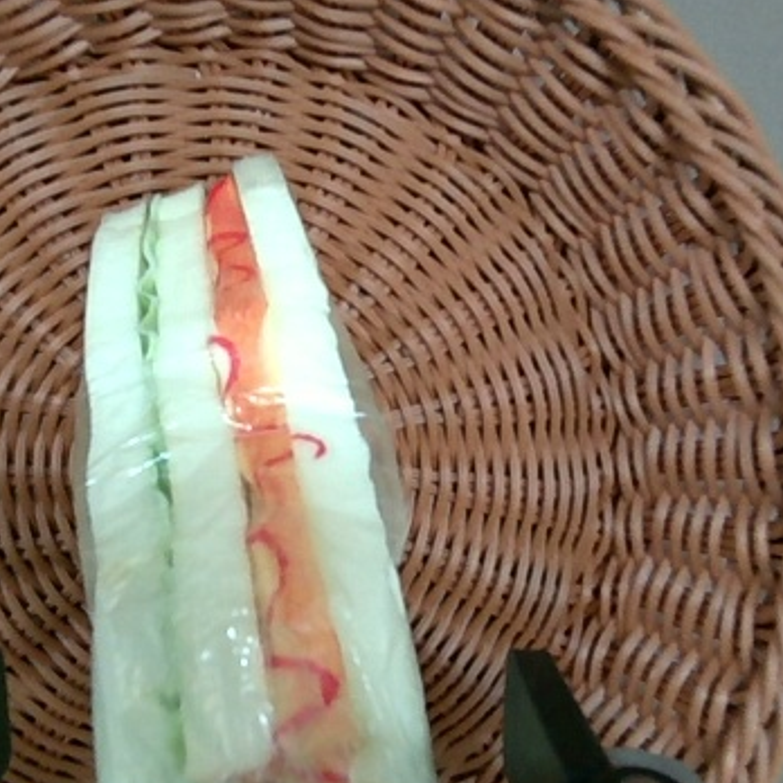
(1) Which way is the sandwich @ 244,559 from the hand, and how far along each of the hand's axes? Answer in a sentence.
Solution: Travel 1 mm to the left, 31 mm up and 24 mm back.
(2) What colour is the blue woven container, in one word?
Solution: Brown
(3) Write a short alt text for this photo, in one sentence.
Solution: A wrapped sandwich with white bread lies in a brown woven basket.
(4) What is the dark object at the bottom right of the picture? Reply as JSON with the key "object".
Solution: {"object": "gripper finger"}
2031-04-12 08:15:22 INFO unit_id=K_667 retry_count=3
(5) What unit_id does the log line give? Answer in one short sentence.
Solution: The unit_id is K_667.
